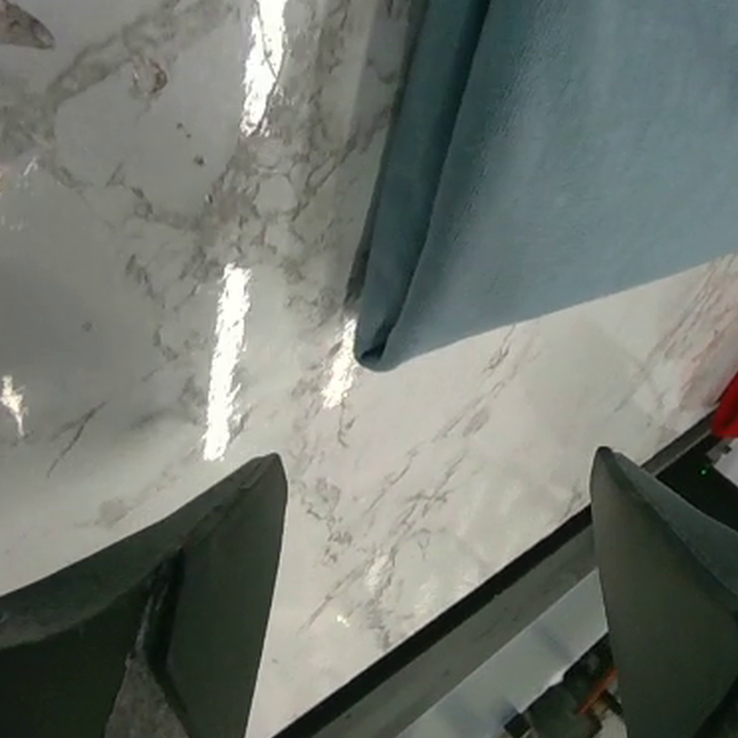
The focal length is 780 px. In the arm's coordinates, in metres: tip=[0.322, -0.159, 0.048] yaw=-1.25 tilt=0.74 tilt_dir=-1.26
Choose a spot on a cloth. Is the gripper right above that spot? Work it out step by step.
Cloth: pixel (657, 74)
Going straight down, the gripper lands at: (308, 350)
Offset right in the picture ≈ 0.062 m
Offset up in the picture ≈ 0.054 m
Picture right, in the arm's axes = (cos(yaw), sin(yaw)) = (cos(-1.25), sin(-1.25)) = (0.315, -0.949)
Picture up, in the arm's axes = (-sin(yaw), cos(yaw)) = (0.949, 0.315)
Move = offset right × picture right + offset up × picture up = 0.062 × (0.315, -0.949) + 0.054 × (0.949, 0.315) = (0.071, -0.042) m
Goal = tip + move = (0.322, -0.159) + (0.071, -0.042) = (0.393, -0.201) m
Distance to move = √(0.071² + (-0.042)²) = 0.082 m
Lined up (within 0.02 m)? 0.082 ≥ 0.02, so no
